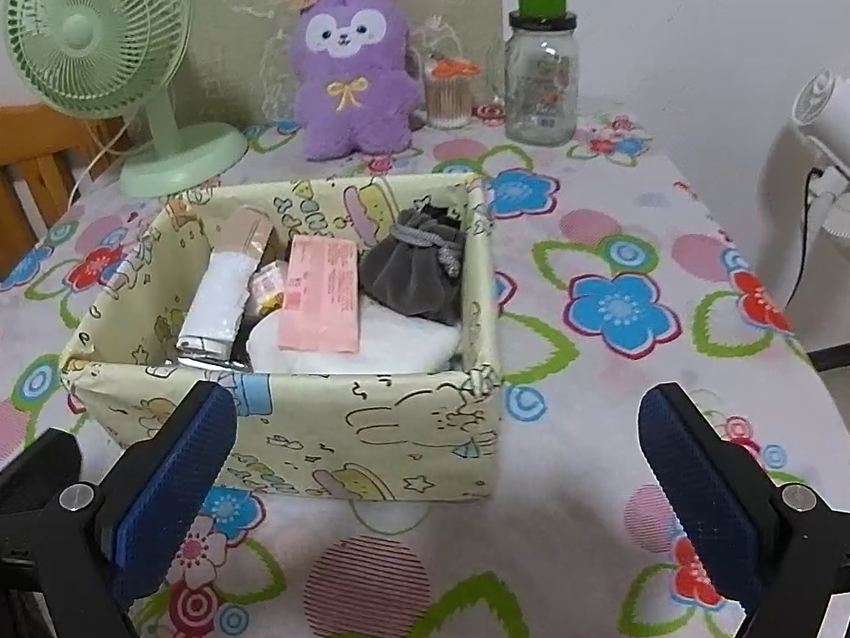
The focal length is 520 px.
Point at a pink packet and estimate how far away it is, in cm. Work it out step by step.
Pixel: (316, 318)
Edges: (283, 291), (357, 295)
Size in pixels = √((357 − 283)² + (295 − 291)²) = 74 px
Physical size ≈ 3.8 cm
Distance = focal length × physical size ÷ size in pixels = 520 × 3.8 ÷ 74 = 26.7 cm
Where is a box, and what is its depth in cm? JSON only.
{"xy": [405, 435], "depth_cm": 18.8}
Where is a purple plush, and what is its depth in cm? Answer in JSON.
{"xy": [358, 95], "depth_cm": 51.9}
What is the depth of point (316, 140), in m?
0.54
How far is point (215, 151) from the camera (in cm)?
56.0
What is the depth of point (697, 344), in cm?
29.7
